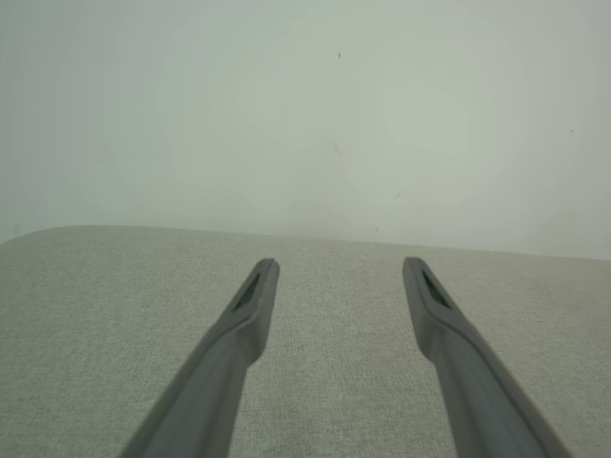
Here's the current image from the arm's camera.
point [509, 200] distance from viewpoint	623 millimeters.
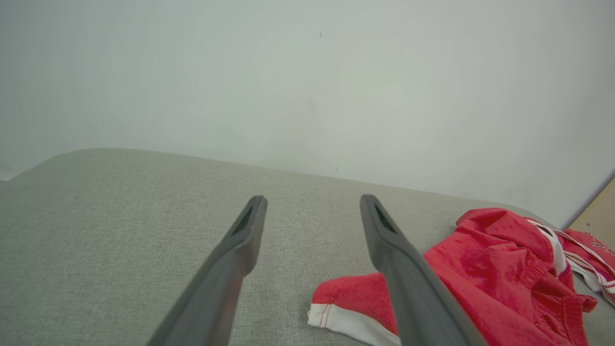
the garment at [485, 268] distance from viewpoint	233 millimeters.
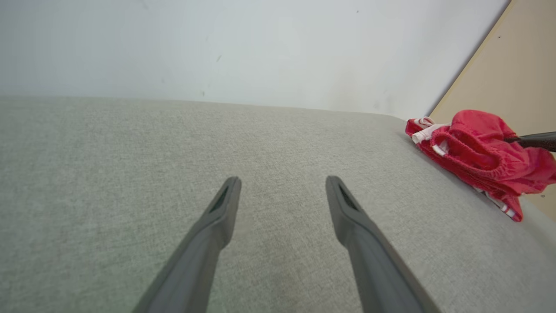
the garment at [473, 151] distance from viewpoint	270 millimeters.
